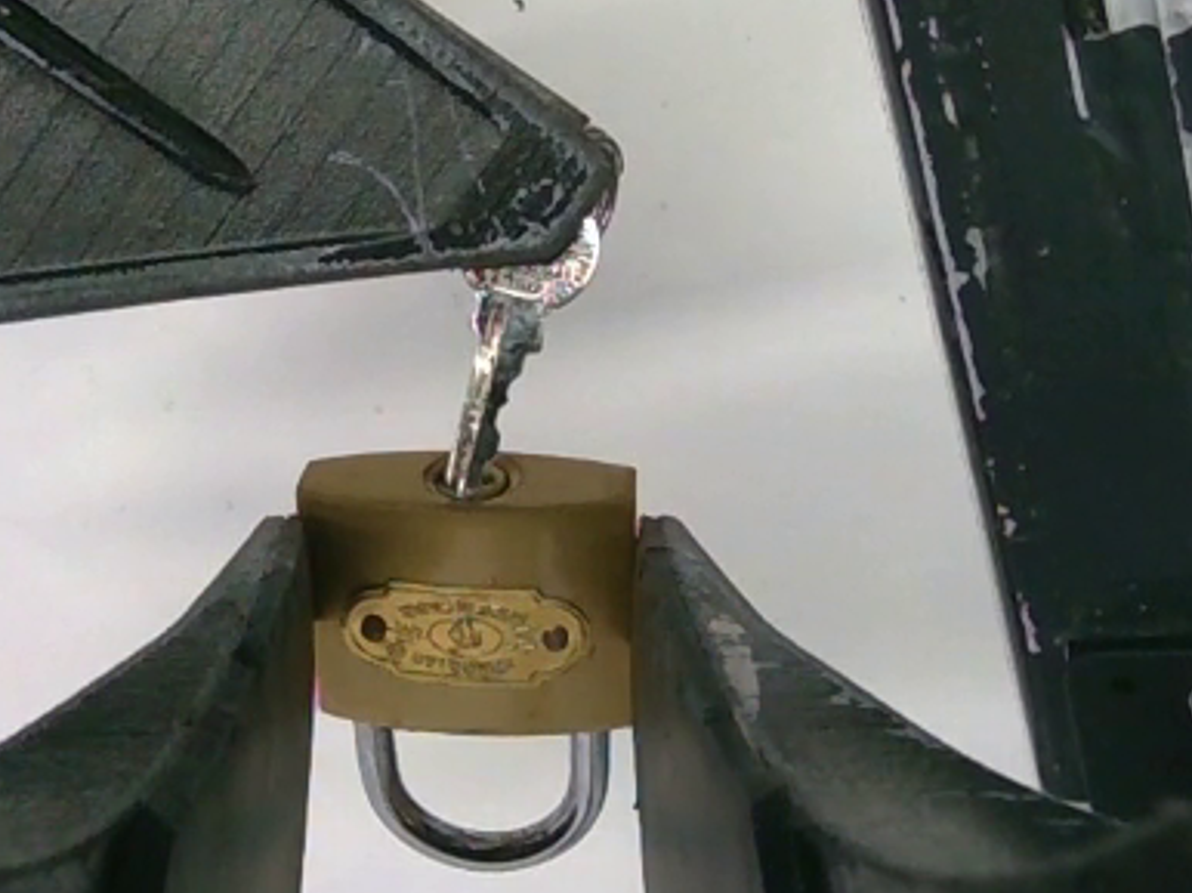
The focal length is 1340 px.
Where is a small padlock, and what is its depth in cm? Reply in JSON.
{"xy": [470, 588], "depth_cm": 14.0}
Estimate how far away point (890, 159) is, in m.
0.343
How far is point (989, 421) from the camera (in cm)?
35.2
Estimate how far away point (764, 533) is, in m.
0.397
